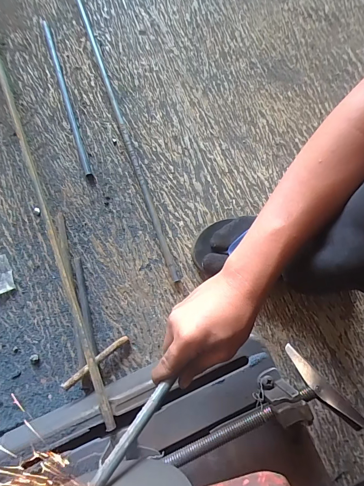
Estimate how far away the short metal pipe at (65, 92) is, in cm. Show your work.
Opposite edges: (43, 21), (92, 186)
Real size ~ 32.5 cm
Size in pixels = sqrt((92 - 43)**2 + (186 - 21)**2) = 172 px
Focal length ~ 290 px
Distance from the camera = focal length * real size / size in pixels = 290 * 32.5 / 172 = 54.8 cm
